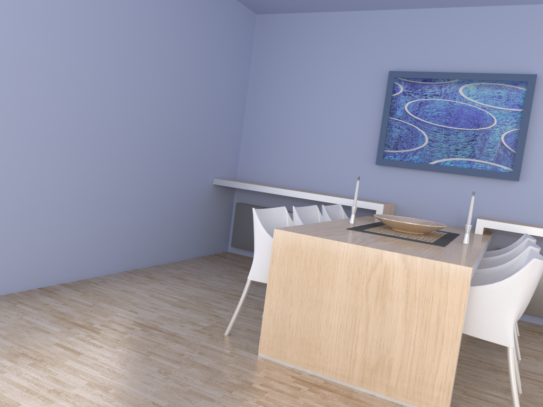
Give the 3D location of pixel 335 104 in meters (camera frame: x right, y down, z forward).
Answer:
(0.66, -1.02, 4.83)

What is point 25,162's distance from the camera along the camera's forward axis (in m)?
3.05

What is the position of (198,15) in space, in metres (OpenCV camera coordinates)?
(-0.68, -1.74, 4.35)

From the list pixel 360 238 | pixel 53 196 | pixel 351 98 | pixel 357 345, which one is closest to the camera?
pixel 357 345

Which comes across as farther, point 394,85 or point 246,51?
point 246,51

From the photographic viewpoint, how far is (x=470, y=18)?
13.9 ft

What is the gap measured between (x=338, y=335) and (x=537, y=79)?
3053 millimetres

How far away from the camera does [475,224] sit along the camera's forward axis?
167 inches

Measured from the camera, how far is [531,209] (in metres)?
4.04

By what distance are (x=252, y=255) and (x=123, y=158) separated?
203cm

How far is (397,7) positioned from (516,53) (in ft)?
3.81

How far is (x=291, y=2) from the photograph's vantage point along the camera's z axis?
4.73 meters

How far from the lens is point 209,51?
4581mm

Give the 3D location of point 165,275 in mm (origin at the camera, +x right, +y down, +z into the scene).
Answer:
(-917, 620, 4055)

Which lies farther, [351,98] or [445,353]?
[351,98]

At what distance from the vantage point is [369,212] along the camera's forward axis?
4.69 meters

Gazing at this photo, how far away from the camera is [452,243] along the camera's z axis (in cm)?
292

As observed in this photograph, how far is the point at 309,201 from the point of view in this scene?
4975 millimetres

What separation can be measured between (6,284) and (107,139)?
1260 mm

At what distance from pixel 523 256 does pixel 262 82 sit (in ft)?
11.3

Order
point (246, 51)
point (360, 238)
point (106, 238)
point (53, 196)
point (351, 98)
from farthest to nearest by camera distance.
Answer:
point (246, 51)
point (351, 98)
point (106, 238)
point (53, 196)
point (360, 238)

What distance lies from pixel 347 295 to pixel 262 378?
59cm

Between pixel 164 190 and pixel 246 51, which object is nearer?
pixel 164 190
